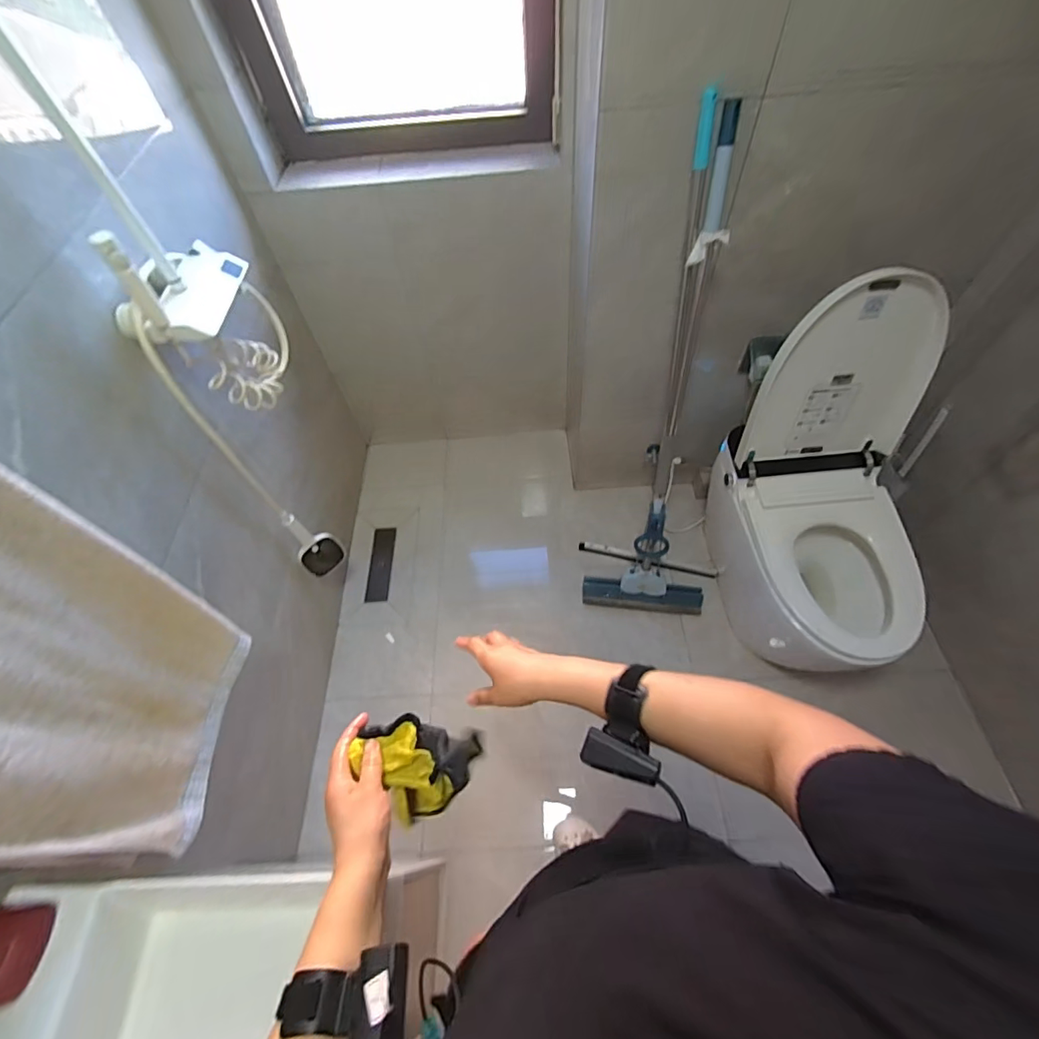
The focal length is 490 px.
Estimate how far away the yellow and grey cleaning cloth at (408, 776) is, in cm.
58.5
